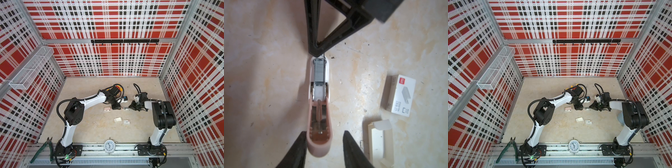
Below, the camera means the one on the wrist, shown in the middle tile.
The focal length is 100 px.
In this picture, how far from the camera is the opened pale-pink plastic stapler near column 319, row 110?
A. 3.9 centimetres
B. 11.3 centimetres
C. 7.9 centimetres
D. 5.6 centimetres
B. 11.3 centimetres

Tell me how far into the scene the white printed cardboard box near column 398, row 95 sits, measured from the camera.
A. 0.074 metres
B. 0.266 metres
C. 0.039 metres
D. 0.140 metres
D. 0.140 metres

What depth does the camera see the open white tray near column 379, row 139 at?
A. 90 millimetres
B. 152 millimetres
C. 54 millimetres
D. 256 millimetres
B. 152 millimetres

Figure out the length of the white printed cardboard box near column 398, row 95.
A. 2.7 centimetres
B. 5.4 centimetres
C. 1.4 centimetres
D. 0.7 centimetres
B. 5.4 centimetres

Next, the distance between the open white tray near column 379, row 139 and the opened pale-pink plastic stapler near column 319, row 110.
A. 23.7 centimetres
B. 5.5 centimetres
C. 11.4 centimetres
C. 11.4 centimetres

